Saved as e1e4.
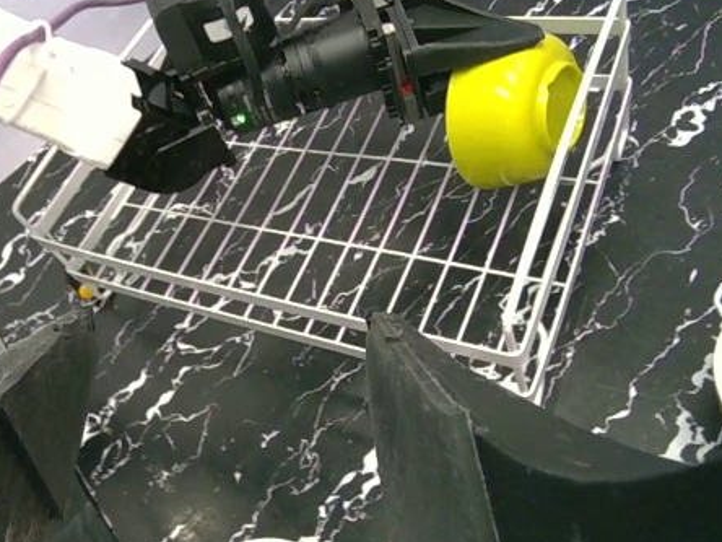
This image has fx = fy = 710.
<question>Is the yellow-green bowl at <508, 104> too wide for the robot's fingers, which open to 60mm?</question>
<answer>Yes.</answer>
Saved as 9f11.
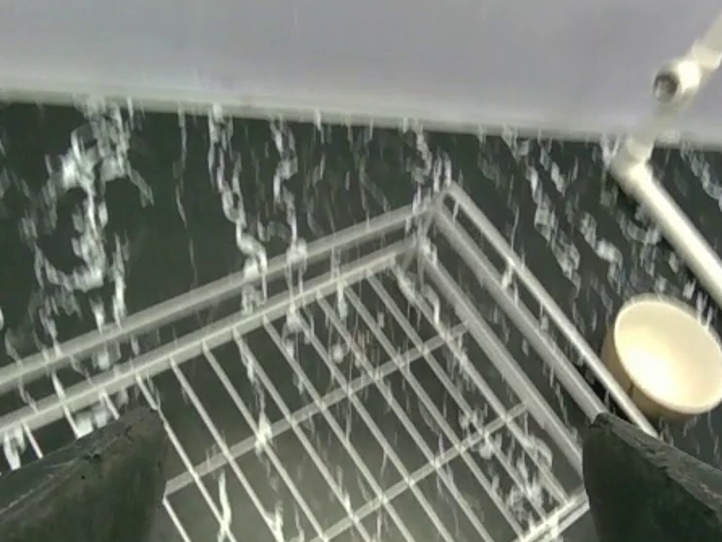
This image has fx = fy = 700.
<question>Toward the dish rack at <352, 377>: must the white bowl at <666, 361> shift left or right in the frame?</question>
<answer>Left.</answer>
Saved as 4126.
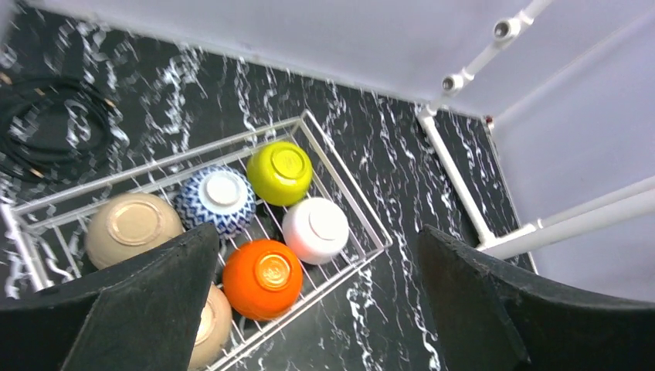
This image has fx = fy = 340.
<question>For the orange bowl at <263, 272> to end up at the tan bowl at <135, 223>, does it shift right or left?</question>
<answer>Left.</answer>
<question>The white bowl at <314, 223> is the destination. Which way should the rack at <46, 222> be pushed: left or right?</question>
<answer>Right.</answer>
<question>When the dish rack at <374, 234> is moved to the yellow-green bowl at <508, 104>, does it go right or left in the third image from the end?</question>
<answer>Right.</answer>
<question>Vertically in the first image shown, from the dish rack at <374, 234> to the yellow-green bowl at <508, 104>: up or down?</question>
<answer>Up.</answer>
